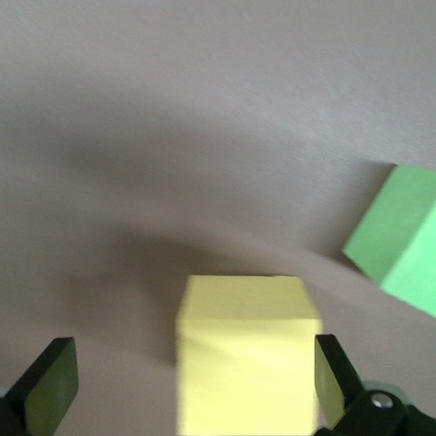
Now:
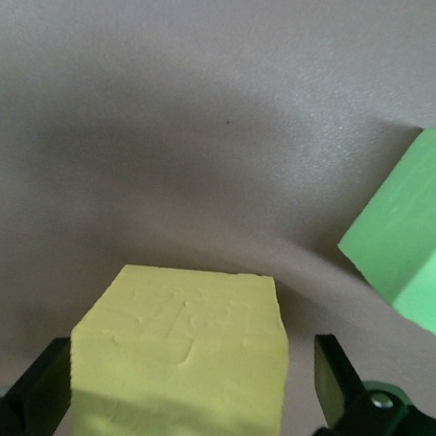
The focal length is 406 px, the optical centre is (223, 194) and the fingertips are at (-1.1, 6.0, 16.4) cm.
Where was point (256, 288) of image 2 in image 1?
[289, 284]
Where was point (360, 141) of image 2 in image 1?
[349, 174]
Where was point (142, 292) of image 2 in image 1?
[213, 292]
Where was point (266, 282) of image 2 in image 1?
[295, 281]
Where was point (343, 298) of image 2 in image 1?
[348, 288]
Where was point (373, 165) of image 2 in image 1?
[362, 191]
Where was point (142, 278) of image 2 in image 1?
[209, 283]
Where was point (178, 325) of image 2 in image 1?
[243, 312]
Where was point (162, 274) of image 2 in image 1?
[221, 280]
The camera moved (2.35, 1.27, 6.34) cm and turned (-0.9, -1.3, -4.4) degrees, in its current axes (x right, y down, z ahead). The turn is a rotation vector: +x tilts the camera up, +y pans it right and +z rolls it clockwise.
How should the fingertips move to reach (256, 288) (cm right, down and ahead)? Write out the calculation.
Same point in image 1: (289, 284)
Lens distortion: small
With the camera's turn undone = (289, 284) rotated by (0.9, 1.3, 4.4) degrees = (291, 283)
Shift in x = 291 − 256 = 35 px
Pixels from centre = 291 − 223 = 68 px
Depth = (focal length × move right − pixels from centre × move ahead) / shift = (406 × 2.35 − 68 × 6.34) / 35 = (954.1 − 431.12) / 35 = 522.98 / 35 = 14.9 cm
Right of the camera = (x − centre x) × depth / focal length = (256 − 223) × 14.9 / 406 = 1.2 cm
Down from the camera = (y − centre y) × depth / focal length = (288 − 194) × 14.9 / 406 = 3.4 cm
From the fingertips = (right, down, depth) − fingertips = (1.2, 3.4, 14.9) − (-1.1, 6.0, 16.4) = (2.3, -2.6, -1.5) cm
Would the fingertips close on that exact spot? no
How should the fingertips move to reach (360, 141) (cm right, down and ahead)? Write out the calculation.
Same point in image 1: (349, 174)
Lens distortion: small
With the camera's turn undone = (349, 174) rotated by (0.9, 1.3, 4.4) degrees = (361, 178)
Shift in y = 178 − 141 = 37 px
Pixels from centre = 178 − 194 = -16 px
Depth = (focal length × move down − pixels from centre × move ahead) / shift = (406 × 1.27 − (-16) × 6.34) / 37 = (515.62 − (-101.44)) / 37 = 617.06 / 37 = 16.7 cm
Right of the camera = (x − centre x) × depth / focal length = (360 − 223) × 16.7 / 406 = 5.6 cm
Down from the camera = (y − centre y) × depth / focal length = (141 − 194) × 16.7 / 406 = -2.2 cm
From the fingertips = (right, down, depth) − fingertips = (5.6, -2.2, 16.7) − (-1.1, 6.0, 16.4) = (6.7, -8.2, 0.3) cm
Would the fingertips close on that exact spot? no
